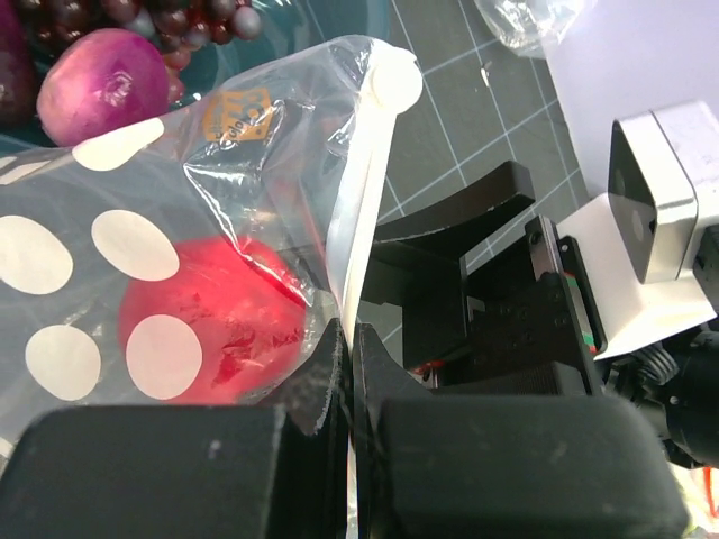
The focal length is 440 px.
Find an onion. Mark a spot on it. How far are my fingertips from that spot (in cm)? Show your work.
Where the fingertips would meet: at (350, 326), depth ≈ 14.9 cm
Onion: at (108, 84), depth ≈ 22.9 cm
Forward = object depth - fingertip depth = 22.9 - 14.9 = 8.0 cm
Right of the fingertips ≈ -12.9 cm
Down from the fingertips ≈ -11.6 cm
Distance = √(forward² + right² + down²) = √(8.0² + (-12.9)² + (-11.6)²) = 19.1 cm
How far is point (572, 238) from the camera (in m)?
0.173
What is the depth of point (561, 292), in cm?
15.6
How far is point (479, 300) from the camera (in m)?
0.202
